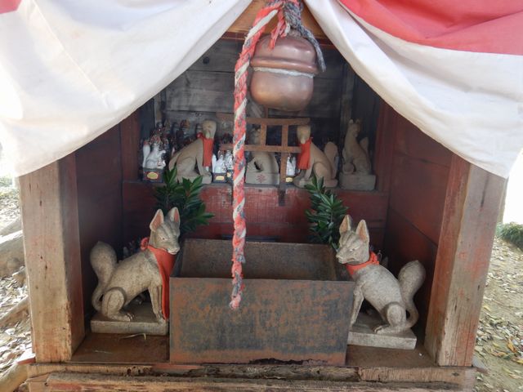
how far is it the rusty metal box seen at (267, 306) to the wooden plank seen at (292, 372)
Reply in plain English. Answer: The distance separating the rusty metal box seen at (267, 306) and the wooden plank seen at (292, 372) is roughly 18.8 cm.
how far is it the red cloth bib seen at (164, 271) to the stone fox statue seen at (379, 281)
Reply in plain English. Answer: The distance separating the red cloth bib seen at (164, 271) and the stone fox statue seen at (379, 281) is roughly 58.4 cm.
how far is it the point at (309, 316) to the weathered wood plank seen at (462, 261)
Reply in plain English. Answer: The distance separating the point at (309, 316) and the weathered wood plank seen at (462, 261) is roughly 40.5 cm.
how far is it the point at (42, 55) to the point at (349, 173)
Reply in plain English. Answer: The distance separating the point at (42, 55) and the point at (349, 173) is roughly 111.8 cm.
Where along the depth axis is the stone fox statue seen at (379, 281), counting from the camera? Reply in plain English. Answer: The distance from the camera to the stone fox statue seen at (379, 281) is 131.3 cm.
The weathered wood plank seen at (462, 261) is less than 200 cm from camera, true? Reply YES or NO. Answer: YES.
